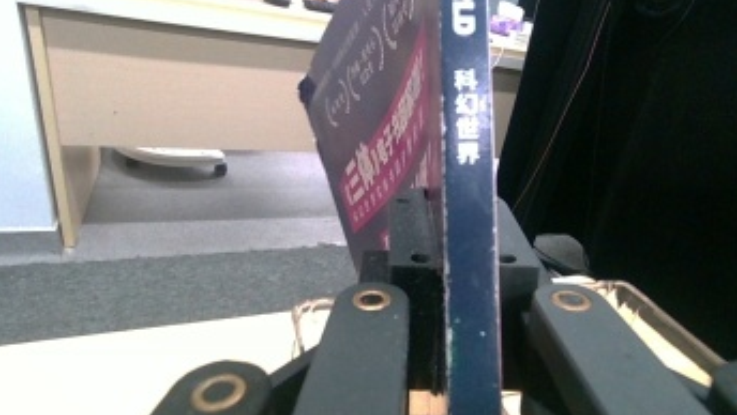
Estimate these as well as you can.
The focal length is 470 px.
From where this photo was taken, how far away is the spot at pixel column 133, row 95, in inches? about 50.7 in
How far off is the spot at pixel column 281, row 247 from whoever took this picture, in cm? about 160.2 cm
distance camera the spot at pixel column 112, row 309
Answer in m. about 1.240 m
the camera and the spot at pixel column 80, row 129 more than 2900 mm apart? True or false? false
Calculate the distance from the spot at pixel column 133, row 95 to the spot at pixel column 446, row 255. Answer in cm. about 141.5 cm
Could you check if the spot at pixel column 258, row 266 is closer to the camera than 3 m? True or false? true
